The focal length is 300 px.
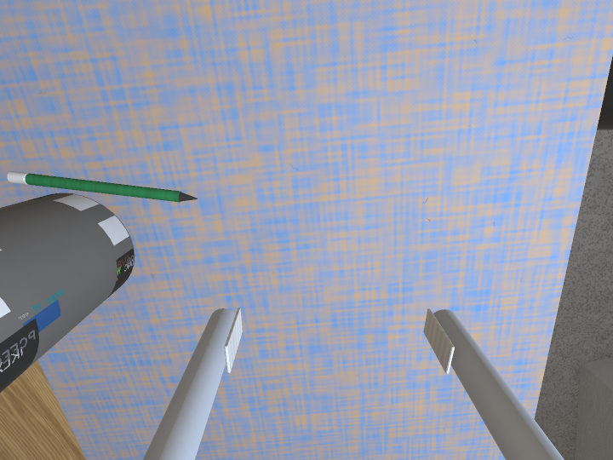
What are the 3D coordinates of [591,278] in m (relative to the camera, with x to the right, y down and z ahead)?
(1.177, 0.199, 1.229)

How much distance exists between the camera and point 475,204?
0.645 ft

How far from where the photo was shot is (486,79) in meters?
0.172

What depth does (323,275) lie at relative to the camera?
0.212 m

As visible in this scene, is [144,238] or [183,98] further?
[144,238]

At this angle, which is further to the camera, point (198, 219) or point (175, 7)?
point (198, 219)

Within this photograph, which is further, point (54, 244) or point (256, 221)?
point (256, 221)

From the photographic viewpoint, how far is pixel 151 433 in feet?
0.858

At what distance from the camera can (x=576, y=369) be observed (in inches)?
54.60

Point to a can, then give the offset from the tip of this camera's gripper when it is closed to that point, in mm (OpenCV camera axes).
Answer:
(54, 273), offset (-126, -12, 33)

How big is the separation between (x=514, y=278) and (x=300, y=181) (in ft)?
0.557

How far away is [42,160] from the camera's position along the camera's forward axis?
18.4 centimetres

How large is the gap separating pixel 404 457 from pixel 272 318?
0.634ft

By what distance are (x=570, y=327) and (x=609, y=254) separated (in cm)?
35.5

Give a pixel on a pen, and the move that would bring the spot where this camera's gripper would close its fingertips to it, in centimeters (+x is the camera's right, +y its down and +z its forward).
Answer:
(98, 186), offset (-13.7, -5.8, 7.8)

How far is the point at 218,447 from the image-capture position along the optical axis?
10.57 inches

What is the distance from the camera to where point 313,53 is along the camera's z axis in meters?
0.167

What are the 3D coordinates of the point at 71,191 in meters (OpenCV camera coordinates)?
(-0.150, -0.025, 0.190)

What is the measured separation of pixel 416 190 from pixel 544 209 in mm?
88
